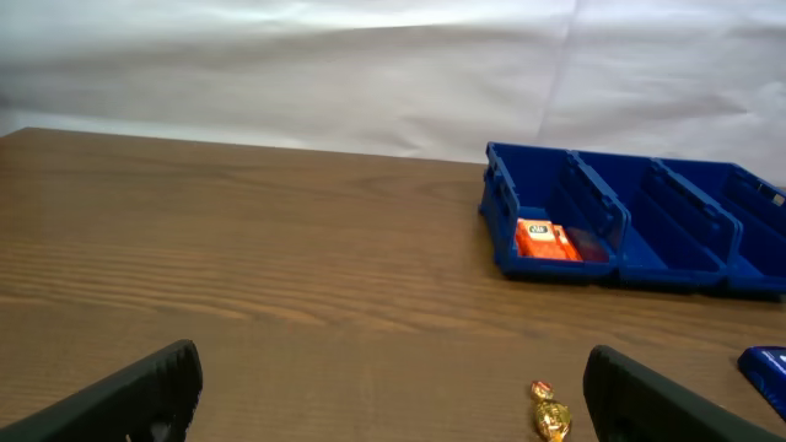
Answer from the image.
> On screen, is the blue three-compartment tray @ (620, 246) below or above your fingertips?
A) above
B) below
A) above
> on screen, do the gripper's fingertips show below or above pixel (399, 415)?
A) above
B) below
A) above
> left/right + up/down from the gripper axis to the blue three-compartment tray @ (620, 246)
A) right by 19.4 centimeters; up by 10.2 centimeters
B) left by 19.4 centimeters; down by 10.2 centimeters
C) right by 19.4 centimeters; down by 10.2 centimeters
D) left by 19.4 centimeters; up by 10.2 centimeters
C) right by 19.4 centimeters; down by 10.2 centimeters
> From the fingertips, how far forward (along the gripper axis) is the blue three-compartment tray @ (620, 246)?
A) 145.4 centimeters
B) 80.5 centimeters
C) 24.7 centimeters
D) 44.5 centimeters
C) 24.7 centimeters
